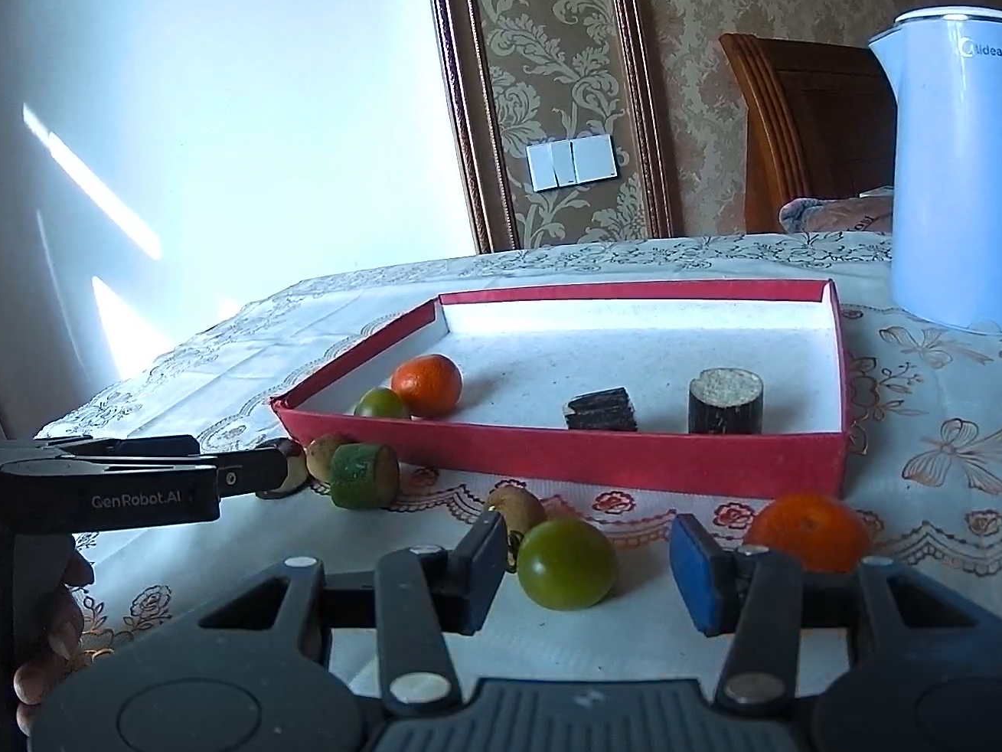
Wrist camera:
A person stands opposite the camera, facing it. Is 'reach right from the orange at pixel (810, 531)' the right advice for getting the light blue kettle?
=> no
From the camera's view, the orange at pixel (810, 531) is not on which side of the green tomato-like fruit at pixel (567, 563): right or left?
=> left
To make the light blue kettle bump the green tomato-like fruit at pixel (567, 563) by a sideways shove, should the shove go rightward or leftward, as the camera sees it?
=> leftward
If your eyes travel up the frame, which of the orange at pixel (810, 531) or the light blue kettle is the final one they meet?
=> the light blue kettle
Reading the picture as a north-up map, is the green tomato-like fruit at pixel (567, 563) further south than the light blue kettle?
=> yes
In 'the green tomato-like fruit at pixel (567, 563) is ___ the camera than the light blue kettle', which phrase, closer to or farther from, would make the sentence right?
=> closer to
